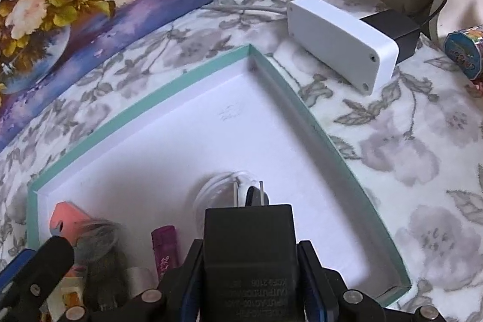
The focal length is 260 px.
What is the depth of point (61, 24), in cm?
25.2
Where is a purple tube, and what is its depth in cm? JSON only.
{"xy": [163, 238], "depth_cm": 18.7}
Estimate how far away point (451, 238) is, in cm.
15.0
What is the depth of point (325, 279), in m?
0.082
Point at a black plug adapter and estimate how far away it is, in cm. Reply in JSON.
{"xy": [252, 288], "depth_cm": 9.3}
